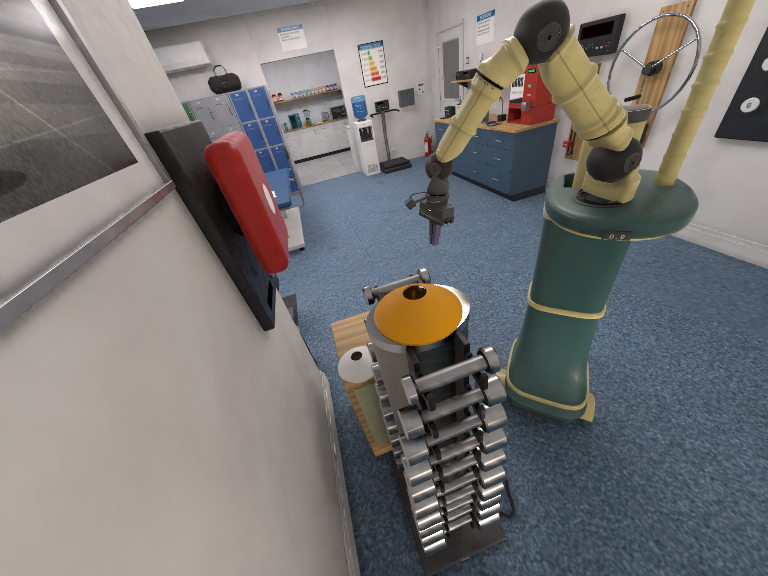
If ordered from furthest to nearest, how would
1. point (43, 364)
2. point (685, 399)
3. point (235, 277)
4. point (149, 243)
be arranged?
point (685, 399)
point (235, 277)
point (149, 243)
point (43, 364)

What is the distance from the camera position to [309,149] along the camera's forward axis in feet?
26.171

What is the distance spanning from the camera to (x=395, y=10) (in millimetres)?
4835

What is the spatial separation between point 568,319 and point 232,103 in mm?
5649

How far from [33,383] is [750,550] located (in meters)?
2.010

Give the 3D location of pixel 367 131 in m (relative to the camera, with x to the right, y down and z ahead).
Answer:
(-0.318, -3.015, 5.324)

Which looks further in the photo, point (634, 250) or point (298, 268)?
point (298, 268)

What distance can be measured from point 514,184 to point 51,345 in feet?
13.064

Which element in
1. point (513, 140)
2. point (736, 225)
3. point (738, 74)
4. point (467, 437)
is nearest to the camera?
point (467, 437)

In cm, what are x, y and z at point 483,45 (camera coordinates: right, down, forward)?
(142.4, -347.0, 395.3)

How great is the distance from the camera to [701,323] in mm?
1749

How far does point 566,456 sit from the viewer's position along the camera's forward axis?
1318mm

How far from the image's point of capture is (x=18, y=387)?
0.849ft

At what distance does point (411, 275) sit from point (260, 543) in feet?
2.160

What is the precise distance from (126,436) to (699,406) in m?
2.210

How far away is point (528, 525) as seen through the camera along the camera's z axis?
115.1 cm

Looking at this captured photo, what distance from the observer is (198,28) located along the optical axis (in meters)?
4.279

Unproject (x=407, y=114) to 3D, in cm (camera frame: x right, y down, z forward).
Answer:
(49.2, -362.9, 578.0)

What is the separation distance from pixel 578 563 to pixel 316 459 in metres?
1.068

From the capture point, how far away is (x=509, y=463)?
133.5 centimetres

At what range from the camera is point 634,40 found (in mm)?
2328

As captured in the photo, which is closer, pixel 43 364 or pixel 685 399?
pixel 43 364

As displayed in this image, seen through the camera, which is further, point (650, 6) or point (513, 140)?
point (513, 140)
